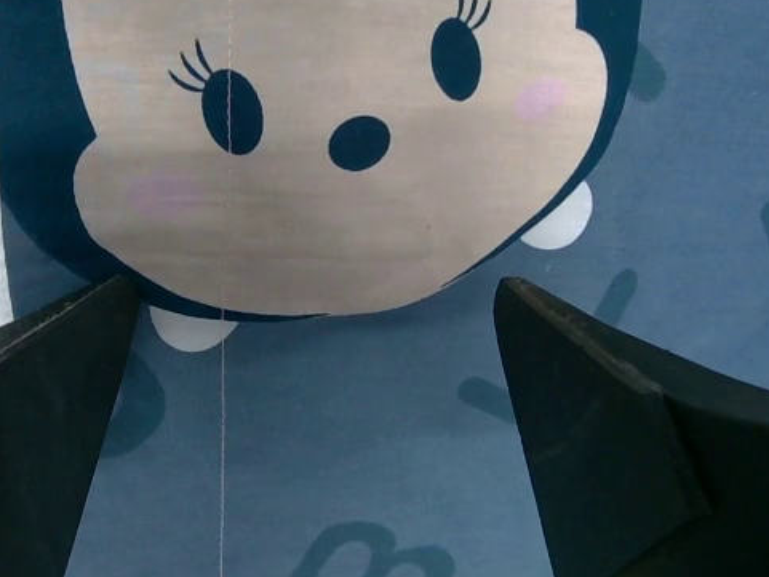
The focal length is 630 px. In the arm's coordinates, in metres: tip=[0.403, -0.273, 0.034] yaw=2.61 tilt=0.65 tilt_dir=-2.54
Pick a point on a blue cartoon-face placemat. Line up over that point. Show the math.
Blue cartoon-face placemat: at (360, 72)
Where the gripper would land: (303, 273)
Gap right in the image ≈ 0.014 m
Gap up in the image ≈ 0.050 m
Image right, in the arm's axes = (cos(yaw), sin(yaw)) = (cos(2.61), sin(2.61)) = (-0.862, 0.507)
Image up, in the arm's axes = (-sin(yaw), cos(yaw)) = (-0.507, -0.862)
Move = gap right * image right + gap up * image up = 0.014 * (-0.862, 0.507) + 0.050 * (-0.507, -0.862) = (-0.037, -0.036) m
Target = tip + move = (0.403, -0.273) + (-0.037, -0.036) = (0.366, -0.309) m
Length of the move = sqrt((-0.037)^2 + (-0.036)^2) = 0.052 m
Lined up already (within 0.02 m)? 0.052 >= 0.02, so no
